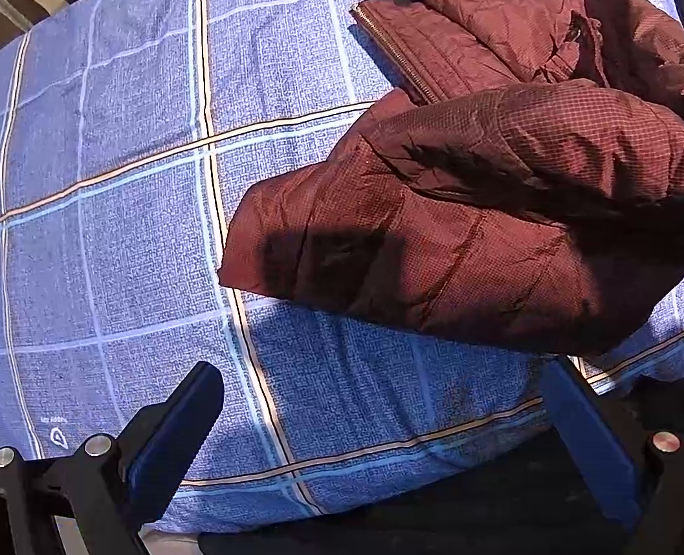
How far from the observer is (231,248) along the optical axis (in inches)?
12.80

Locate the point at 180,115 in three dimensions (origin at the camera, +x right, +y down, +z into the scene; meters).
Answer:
(-0.201, -0.190, 0.425)

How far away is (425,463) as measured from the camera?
40.1cm

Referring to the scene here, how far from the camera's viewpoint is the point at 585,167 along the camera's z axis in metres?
0.16

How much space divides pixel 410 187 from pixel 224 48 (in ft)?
1.08

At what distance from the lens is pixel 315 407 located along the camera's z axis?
41.2 centimetres

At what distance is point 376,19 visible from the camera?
37.9cm

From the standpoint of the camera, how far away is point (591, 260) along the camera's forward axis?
0.936 feet

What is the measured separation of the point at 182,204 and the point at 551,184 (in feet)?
1.24

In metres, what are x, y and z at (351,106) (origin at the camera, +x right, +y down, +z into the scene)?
(0.008, -0.190, 0.415)

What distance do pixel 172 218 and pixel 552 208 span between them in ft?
1.25

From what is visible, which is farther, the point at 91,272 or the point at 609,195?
the point at 91,272

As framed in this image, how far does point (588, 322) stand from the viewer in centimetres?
30.4

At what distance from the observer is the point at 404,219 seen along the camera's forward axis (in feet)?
1.02

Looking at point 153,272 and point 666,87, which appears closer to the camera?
point 666,87

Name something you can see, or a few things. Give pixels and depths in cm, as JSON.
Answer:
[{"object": "maroon puffer jacket", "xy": [501, 160], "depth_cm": 18.3}, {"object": "blue checked sheet", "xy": [112, 212], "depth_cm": 41.9}]

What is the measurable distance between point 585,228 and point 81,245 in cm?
53.9
